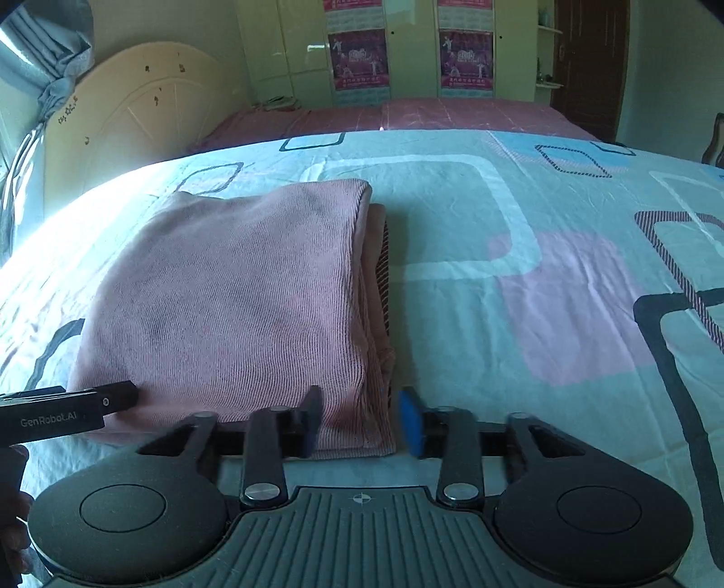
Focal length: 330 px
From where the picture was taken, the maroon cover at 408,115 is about 1321 millimetres away.
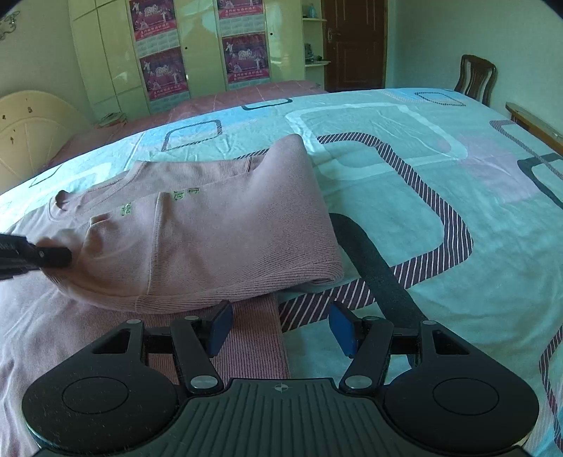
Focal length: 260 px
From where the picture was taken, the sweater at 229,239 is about 185 millimetres away.
